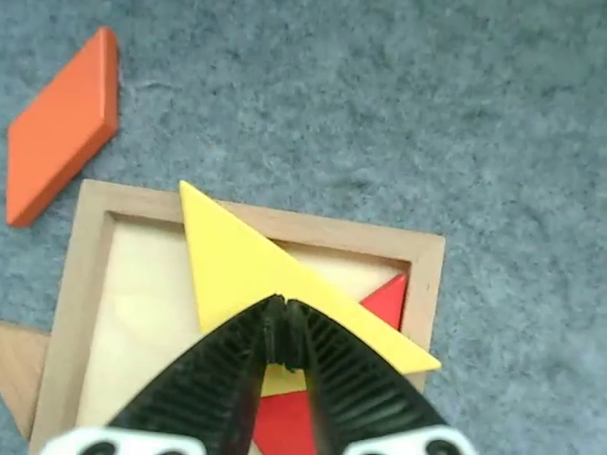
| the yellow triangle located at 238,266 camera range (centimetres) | 13 |
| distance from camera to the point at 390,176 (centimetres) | 15 |
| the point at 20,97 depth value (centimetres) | 16 |
